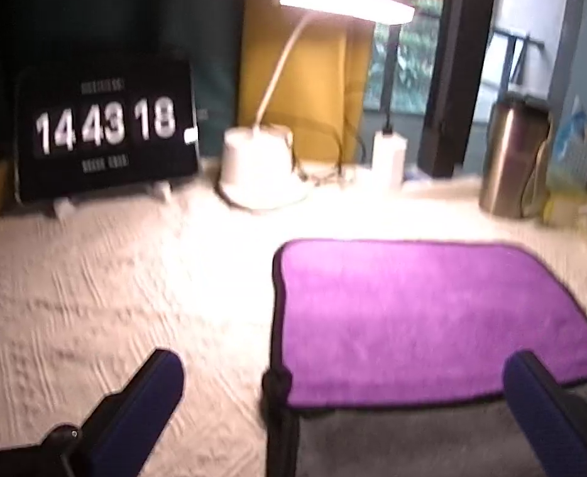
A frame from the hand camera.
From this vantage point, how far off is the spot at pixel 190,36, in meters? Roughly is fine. 0.46 m
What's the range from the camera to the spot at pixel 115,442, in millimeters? 72 mm
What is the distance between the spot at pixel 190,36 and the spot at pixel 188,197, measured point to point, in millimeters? 222 mm
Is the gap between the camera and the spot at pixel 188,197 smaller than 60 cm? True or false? true
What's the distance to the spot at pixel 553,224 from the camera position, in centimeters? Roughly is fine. 46 cm
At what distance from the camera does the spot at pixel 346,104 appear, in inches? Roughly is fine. 20 in
